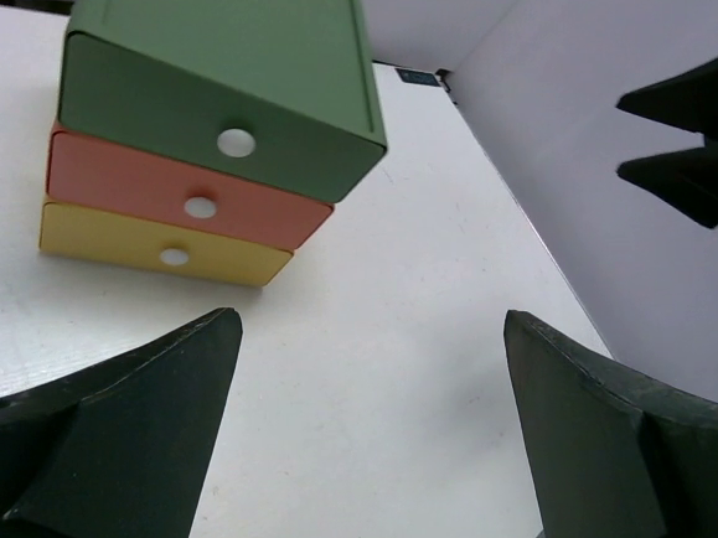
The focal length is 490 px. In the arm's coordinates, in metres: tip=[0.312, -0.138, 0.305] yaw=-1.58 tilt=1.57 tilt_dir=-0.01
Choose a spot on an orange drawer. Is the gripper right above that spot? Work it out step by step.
Orange drawer: at (94, 174)
Going straight down, the gripper lands at: (150, 506)
Offset right in the image ≈ -0.111 m
Offset up in the image ≈ 0.156 m
Image right, in the arm's axes = (cos(yaw), sin(yaw)) = (cos(-1.58), sin(-1.58)) = (-0.009, -1.000)
Image up, in the arm's axes = (-sin(yaw), cos(yaw)) = (1.000, -0.009)
Move = offset right × image right + offset up × image up = -0.111 × (-0.009, -1.000) + 0.156 × (1.000, -0.009) = (0.157, 0.110) m
Target = tip + move = (0.312, -0.138) + (0.157, 0.110) = (0.469, -0.028) m
Distance to move = √(0.157² + 0.110²) = 0.192 m
Lined up (within 0.02 m)? 0.192 ≥ 0.02, so no
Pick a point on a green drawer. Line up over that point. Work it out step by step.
Green drawer: at (182, 53)
Going straight down, the gripper lands at: (150, 506)
Offset right in the image ≈ -0.088 m (measured in the arm's xy plane; from this camera angle, the point appears right of the landing spot)
Offset up in the image ≈ 0.173 m
Image right, in the arm's axes = (cos(yaw), sin(yaw)) = (cos(-1.58), sin(-1.58)) = (-0.009, -1.000)
Image up, in the arm's axes = (-sin(yaw), cos(yaw)) = (1.000, -0.009)
Move = offset right × image right + offset up × image up = -0.088 × (-0.009, -1.000) + 0.173 × (1.000, -0.009) = (0.174, 0.086) m
Target = tip + move = (0.312, -0.138) + (0.174, 0.086) = (0.486, -0.052) m
Distance to move = √(0.174² + 0.086²) = 0.194 m
Lined up before moving (within 0.02 m)? 0.194 ≥ 0.02, so no
